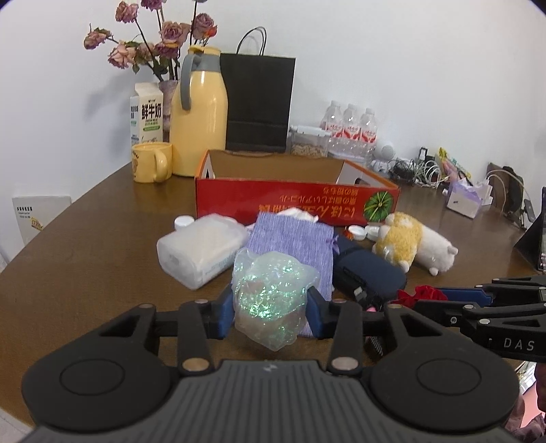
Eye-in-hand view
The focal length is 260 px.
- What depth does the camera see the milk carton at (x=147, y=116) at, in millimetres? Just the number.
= 557
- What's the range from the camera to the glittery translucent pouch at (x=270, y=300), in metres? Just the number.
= 0.136
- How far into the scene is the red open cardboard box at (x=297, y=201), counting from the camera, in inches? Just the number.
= 14.4
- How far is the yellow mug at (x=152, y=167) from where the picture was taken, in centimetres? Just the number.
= 49.5
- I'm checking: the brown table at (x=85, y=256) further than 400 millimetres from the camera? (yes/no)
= No.
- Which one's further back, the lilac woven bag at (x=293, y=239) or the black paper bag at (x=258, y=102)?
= black paper bag
